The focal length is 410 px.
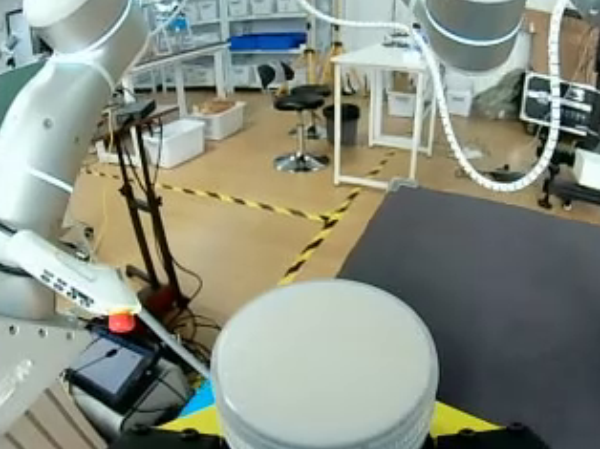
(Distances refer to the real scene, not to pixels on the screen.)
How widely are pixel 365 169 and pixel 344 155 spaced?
244mm

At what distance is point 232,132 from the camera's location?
309.9cm

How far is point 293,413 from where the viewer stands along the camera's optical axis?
64 millimetres

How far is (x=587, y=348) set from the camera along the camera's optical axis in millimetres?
289

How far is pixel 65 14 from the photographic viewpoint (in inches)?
13.60

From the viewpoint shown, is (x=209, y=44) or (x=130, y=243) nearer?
(x=130, y=243)

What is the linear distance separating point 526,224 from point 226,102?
2.98m

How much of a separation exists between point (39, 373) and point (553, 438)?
48.2 centimetres

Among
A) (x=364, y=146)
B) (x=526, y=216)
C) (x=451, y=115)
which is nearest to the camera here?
(x=526, y=216)

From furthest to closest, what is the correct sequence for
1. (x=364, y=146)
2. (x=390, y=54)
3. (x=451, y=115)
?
(x=451, y=115) → (x=364, y=146) → (x=390, y=54)

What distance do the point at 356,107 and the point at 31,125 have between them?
2561mm

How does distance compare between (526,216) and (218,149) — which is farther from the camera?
(218,149)

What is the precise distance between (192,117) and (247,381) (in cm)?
303.2

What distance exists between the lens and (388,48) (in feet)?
7.49

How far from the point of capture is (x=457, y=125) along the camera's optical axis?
3.25m

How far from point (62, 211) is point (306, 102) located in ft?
6.88

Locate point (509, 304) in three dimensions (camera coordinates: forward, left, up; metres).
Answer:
(0.351, -0.203, -0.077)

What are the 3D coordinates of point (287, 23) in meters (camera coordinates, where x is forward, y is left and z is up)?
(3.867, 0.176, 2.099)

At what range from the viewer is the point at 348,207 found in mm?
2033

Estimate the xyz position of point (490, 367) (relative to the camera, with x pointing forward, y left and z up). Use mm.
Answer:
(290, -154, -117)

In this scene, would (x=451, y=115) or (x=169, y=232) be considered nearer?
(x=169, y=232)

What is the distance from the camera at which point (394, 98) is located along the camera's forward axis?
3128 millimetres

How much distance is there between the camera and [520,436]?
72 millimetres
